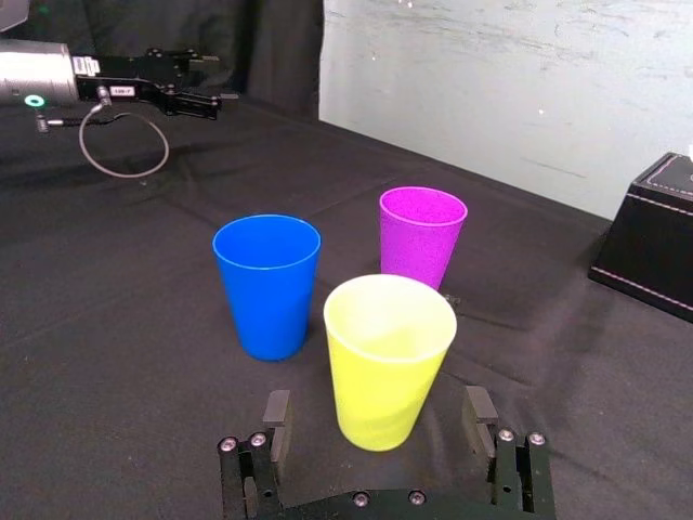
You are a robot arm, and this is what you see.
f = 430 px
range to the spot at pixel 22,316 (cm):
30
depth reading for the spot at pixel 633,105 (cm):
64
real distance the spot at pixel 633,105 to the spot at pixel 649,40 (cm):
9
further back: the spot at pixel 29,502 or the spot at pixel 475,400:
spot at pixel 29,502
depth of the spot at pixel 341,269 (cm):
38
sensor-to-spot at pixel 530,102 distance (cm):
75
